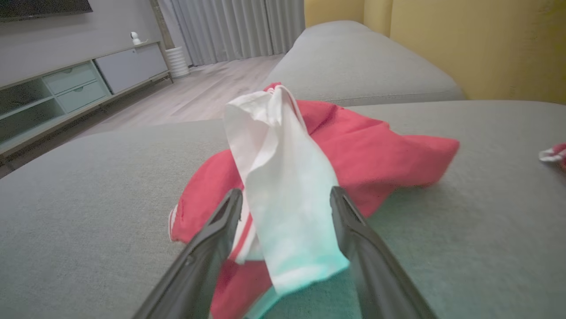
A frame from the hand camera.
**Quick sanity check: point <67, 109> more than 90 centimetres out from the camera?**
yes

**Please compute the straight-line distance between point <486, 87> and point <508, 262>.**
around 50.9 centimetres

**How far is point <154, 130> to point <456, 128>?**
around 48.9 centimetres

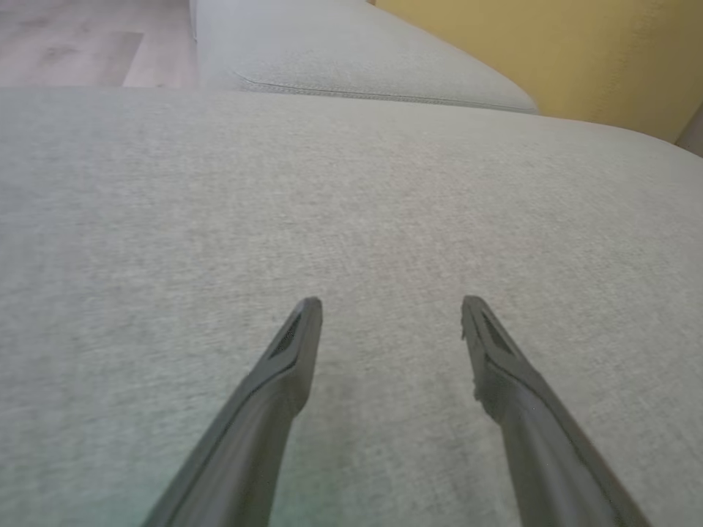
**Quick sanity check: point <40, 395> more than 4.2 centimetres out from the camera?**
yes

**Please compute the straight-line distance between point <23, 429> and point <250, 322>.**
around 5.9 centimetres

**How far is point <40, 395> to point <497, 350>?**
around 11.4 centimetres

